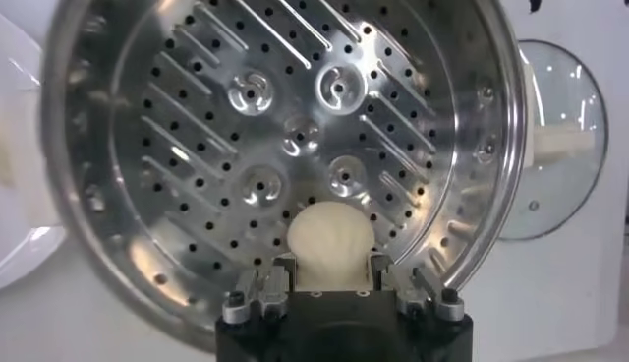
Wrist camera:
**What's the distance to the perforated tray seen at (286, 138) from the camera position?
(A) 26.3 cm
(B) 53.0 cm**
(A)

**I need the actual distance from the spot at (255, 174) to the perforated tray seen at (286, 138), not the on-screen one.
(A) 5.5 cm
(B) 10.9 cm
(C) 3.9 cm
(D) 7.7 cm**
(C)

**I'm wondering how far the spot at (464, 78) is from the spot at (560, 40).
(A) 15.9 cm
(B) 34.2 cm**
(B)

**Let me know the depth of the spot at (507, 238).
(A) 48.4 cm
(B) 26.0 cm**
(A)

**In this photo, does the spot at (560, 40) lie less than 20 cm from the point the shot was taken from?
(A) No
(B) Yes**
(A)

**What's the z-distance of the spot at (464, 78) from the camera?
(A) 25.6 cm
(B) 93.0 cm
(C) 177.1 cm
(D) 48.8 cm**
(A)

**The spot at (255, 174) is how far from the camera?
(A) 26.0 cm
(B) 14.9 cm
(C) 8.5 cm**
(A)

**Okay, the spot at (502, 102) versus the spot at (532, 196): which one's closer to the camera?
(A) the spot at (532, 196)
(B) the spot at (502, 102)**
(B)

